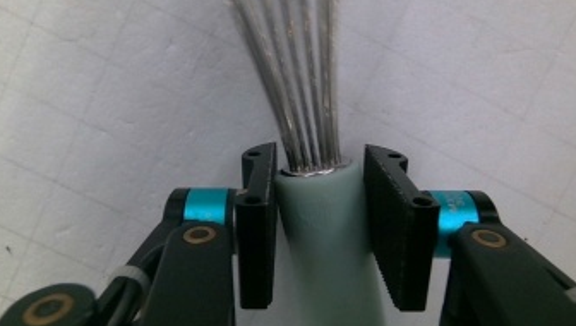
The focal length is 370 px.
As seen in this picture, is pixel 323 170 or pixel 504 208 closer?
pixel 323 170

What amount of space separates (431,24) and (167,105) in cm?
8.1

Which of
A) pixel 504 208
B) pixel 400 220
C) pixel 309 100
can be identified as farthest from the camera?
pixel 504 208

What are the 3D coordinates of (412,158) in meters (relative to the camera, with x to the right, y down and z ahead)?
(0.038, -0.001, 0.113)

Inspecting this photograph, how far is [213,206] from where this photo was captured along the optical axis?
0.073m

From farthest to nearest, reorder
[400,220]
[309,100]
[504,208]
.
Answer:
1. [504,208]
2. [309,100]
3. [400,220]

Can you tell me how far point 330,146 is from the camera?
9.6 centimetres

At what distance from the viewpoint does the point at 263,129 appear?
0.109 m

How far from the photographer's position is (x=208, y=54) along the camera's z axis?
107 millimetres

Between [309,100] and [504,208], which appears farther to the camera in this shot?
[504,208]

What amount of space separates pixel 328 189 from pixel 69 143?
0.078 metres

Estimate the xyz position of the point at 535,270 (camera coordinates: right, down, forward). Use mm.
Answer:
(39, 17, 58)

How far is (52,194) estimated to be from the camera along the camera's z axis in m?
0.110

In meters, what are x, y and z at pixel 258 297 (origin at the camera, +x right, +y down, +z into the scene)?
(-0.006, 0.026, 0.073)

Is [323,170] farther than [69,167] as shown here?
No

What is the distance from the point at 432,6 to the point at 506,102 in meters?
0.037

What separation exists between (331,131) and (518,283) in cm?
5.4

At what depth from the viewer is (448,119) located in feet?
0.369

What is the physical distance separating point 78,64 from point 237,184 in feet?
0.189

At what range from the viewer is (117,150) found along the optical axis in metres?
0.109

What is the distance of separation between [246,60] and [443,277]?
0.083m

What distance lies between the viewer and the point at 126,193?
111 mm

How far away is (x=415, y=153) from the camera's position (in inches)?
4.46
